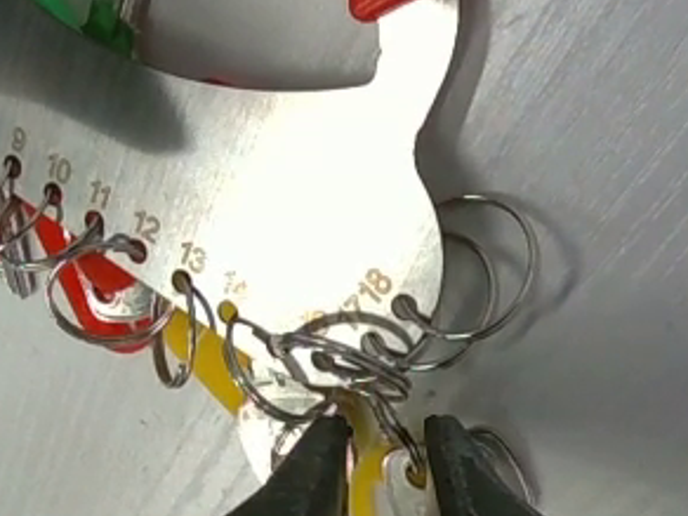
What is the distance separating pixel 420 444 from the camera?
15.6cm

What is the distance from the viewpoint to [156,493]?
0.661 feet

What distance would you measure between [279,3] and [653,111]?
0.060m

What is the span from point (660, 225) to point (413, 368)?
0.045m

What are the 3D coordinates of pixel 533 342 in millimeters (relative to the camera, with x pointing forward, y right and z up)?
(141, 29, -13)

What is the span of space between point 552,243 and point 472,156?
0.057 ft

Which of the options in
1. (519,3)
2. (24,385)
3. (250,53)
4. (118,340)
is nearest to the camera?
(519,3)

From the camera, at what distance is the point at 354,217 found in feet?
0.462

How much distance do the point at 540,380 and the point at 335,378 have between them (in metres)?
0.033

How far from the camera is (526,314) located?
0.140 metres

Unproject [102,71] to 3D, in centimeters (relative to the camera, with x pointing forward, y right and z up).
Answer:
(15.9, -4.0, 3.1)

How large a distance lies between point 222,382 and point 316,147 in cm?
5.2

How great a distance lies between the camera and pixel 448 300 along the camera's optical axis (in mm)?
146

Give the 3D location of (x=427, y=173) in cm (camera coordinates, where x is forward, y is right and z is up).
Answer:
(14.2, 1.3, 1.3)

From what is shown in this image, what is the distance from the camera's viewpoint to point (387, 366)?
144mm

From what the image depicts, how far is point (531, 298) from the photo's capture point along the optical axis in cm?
13.8

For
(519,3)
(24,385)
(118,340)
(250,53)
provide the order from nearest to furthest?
1. (519,3)
2. (250,53)
3. (118,340)
4. (24,385)

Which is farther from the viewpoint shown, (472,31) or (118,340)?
(118,340)

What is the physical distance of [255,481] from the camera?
0.184 m

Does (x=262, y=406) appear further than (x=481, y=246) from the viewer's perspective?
Yes

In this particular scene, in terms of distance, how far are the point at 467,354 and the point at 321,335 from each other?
0.024 m

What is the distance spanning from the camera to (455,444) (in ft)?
0.409

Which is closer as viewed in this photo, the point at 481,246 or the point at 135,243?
the point at 481,246
